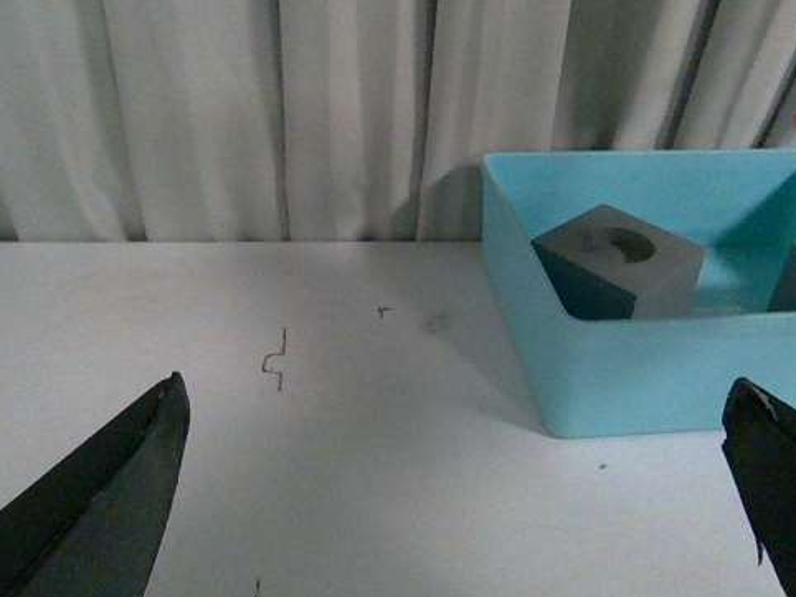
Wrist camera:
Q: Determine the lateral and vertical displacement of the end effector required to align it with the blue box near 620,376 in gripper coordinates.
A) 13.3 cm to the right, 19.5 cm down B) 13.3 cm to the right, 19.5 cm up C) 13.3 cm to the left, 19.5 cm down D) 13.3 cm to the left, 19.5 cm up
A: A)
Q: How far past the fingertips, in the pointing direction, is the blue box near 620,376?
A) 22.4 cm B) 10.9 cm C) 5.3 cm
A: A)
